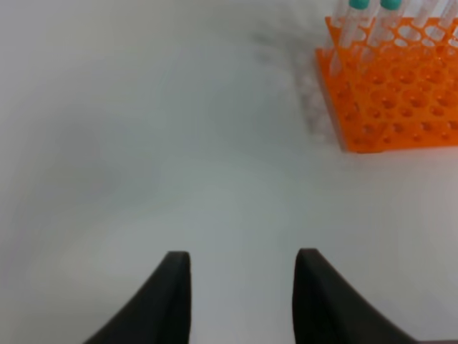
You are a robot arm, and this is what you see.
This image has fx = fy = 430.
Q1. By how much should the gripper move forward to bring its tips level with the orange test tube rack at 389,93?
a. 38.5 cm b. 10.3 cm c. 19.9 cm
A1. a

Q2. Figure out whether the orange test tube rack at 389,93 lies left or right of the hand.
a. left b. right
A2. b

